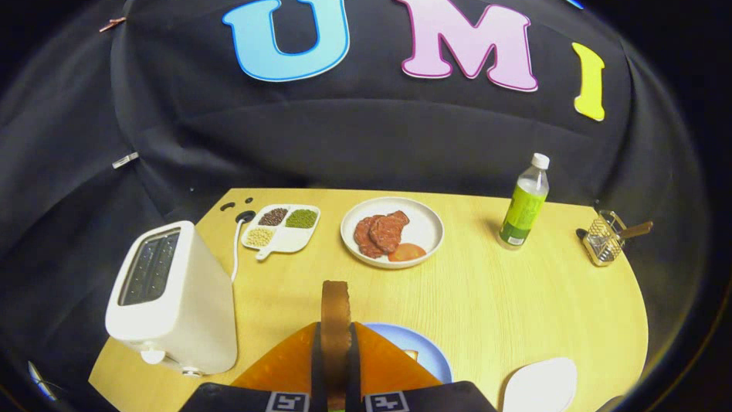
the white toaster located at 171,301 depth value - 181 millimeters
depth margin the wooden table located at 520,301 over point 149,246 - 81 millimeters
farther item, the green-labelled bottle located at 526,202 vs the blue plate located at 422,349 - The green-labelled bottle
nearer of point 485,270 and point 367,320 - Point 367,320
the blue plate located at 422,349 → point 493,260 length - 243 millimeters
point 183,158 distance to camera - 684 millimeters
nearer item, point 304,305 vs point 298,389 - Point 298,389
